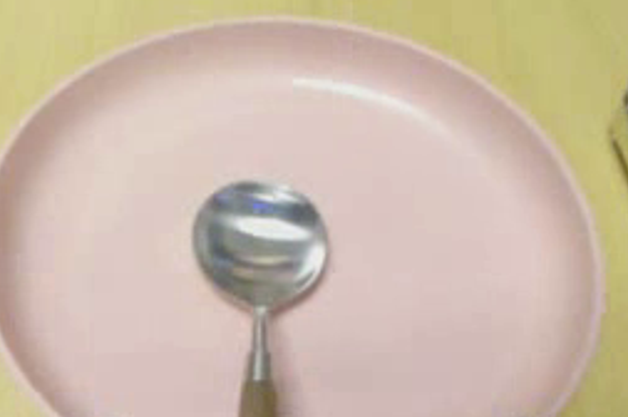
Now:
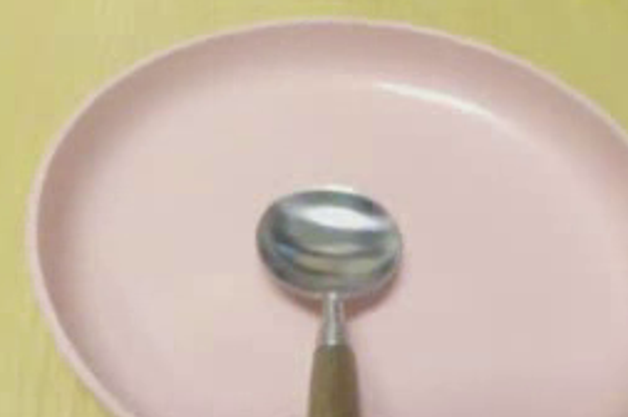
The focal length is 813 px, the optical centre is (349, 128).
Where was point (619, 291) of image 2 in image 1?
[531, 285]
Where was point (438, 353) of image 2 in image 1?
[355, 347]
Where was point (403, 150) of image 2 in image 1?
[333, 145]
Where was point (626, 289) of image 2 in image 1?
[538, 283]
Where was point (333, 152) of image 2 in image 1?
[267, 148]
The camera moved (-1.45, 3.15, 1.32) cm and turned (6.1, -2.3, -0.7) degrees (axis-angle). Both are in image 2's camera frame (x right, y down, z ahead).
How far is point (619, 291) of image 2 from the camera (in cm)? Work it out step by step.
In image 1: (531, 285)
Lens distortion: too large to triangulate
Depth by eye ≈ 25.1 cm
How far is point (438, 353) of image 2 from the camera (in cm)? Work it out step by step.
In image 1: (355, 347)
Lens distortion: too large to triangulate
Depth by eye ≈ 23.0 cm
